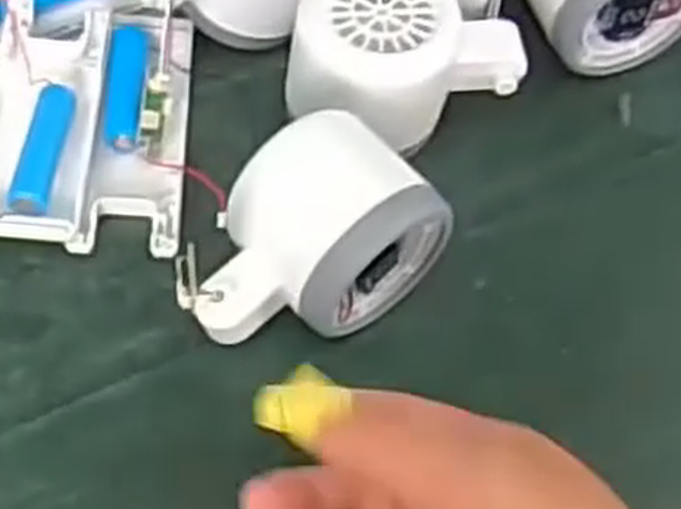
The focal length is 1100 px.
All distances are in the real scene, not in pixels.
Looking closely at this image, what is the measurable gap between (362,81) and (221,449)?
0.443 feet

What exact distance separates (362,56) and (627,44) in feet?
0.408

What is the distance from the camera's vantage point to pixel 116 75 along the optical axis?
41.3cm

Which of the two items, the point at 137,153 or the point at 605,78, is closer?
the point at 137,153

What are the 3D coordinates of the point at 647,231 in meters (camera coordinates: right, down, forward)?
(0.112, -0.007, 0.423)

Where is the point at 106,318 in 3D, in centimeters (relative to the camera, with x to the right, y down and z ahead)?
(-8.1, 2.2, 37.7)

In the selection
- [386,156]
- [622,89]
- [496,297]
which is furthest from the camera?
[622,89]

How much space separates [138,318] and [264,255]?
0.053m

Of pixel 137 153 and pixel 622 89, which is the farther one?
pixel 622 89

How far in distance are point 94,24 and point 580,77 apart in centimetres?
19.2

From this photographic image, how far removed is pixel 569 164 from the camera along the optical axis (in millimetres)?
437

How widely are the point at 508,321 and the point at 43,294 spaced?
6.45 inches

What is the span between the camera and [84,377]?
0.363 metres

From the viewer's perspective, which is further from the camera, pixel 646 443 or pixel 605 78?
pixel 605 78

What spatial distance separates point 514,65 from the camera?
0.418 metres

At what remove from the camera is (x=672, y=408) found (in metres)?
0.385

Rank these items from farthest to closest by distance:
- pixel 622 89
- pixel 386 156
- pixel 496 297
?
1. pixel 622 89
2. pixel 496 297
3. pixel 386 156

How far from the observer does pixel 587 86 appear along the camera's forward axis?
1.509 feet

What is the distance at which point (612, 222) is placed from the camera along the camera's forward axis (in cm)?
42.3

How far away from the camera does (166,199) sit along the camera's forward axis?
15.62 inches

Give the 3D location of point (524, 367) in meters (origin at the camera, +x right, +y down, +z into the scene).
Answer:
(0.063, 0.039, 0.388)

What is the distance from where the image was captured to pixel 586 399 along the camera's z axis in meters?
0.383

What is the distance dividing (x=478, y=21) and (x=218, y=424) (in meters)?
0.177
